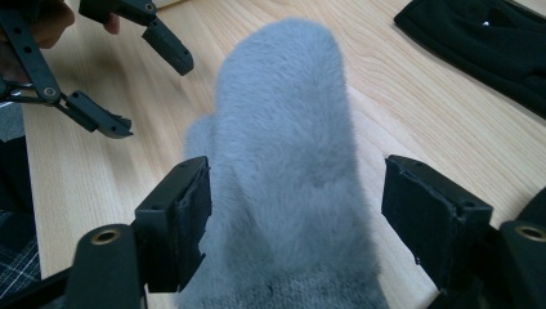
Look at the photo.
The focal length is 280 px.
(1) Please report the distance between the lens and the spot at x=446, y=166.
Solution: That's 18.9 centimeters.
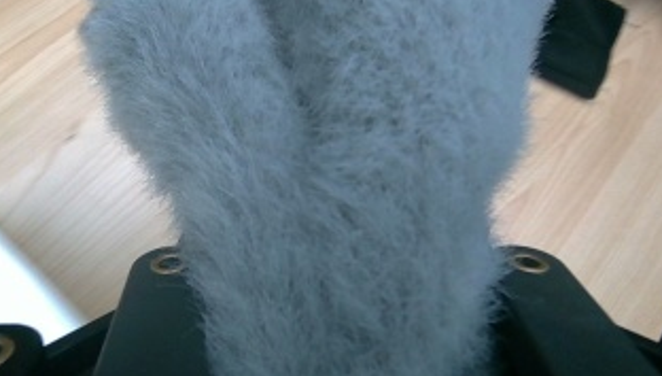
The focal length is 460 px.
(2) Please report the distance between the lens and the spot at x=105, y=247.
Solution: That's 24.7 centimeters.
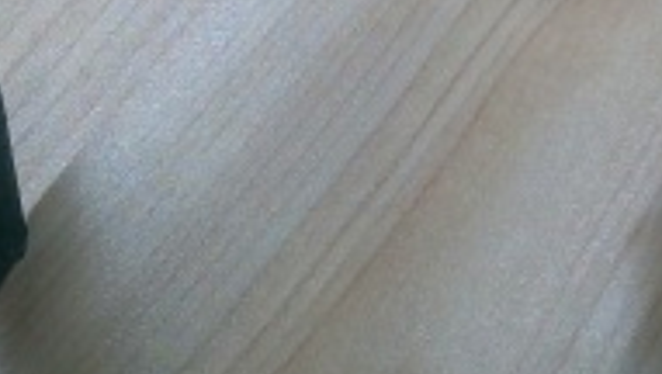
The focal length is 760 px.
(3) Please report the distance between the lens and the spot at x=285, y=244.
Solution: That's 9.6 centimeters.
